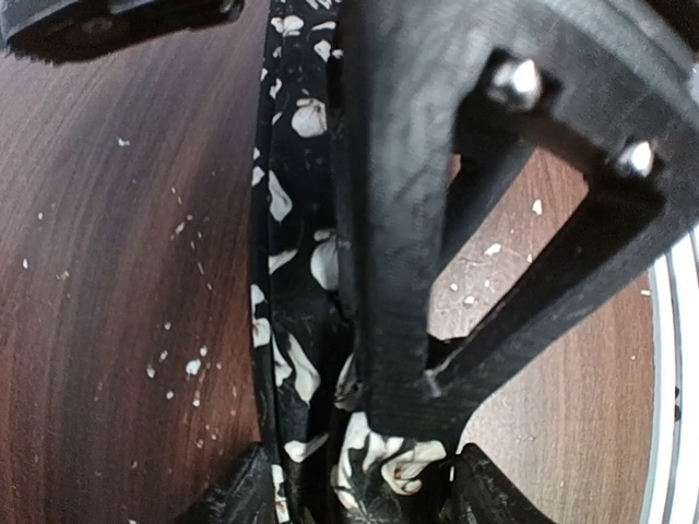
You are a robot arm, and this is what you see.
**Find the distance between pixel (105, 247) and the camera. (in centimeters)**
11.6 cm

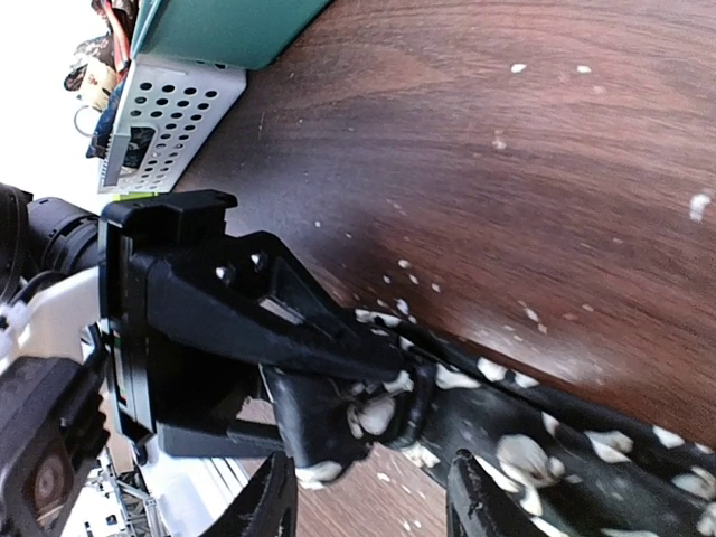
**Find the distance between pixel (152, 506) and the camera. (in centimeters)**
64.7 cm

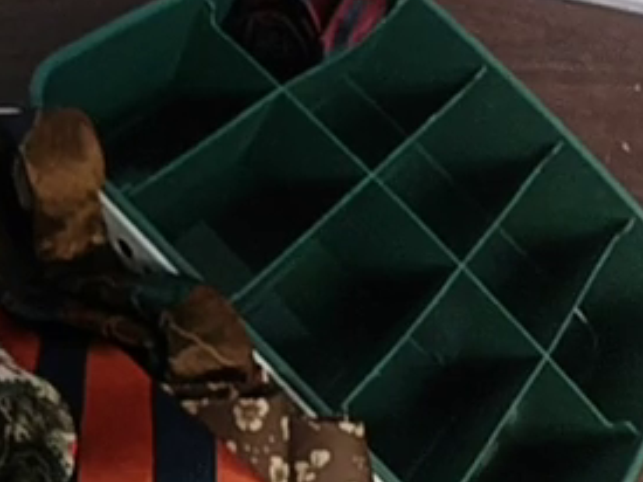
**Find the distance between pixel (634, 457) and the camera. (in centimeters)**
33.6 cm

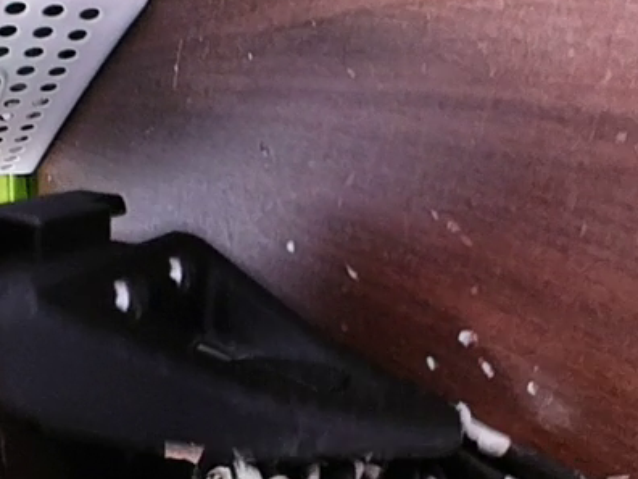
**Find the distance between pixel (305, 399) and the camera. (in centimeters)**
8.7 cm

